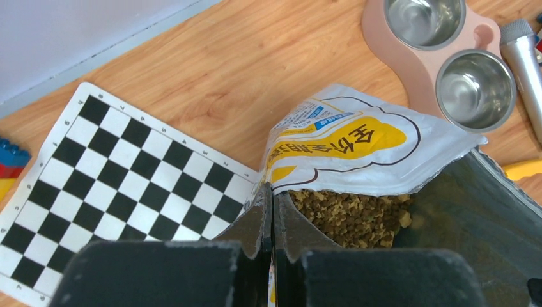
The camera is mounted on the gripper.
What's the camera's distance to the surface at (267,206)? Answer: Somewhere near 108 millimetres.
What's the camera's distance to the surface at (34,203)? Answer: Somewhere near 417 millimetres.
What's the camera's distance to the surface at (227,40)? Answer: Somewhere near 455 millimetres.
What's the camera's distance to the surface at (150,126)? Answer: Somewhere near 437 millimetres.
What's the camera's distance to the surface at (148,16)? Answer: Somewhere near 434 millimetres.
What's the camera's distance to the surface at (253,219)? Answer: Somewhere near 95 millimetres.
What depth would a depth sensor at the camera report for the surface at (220,22)? Answer: About 455 millimetres.
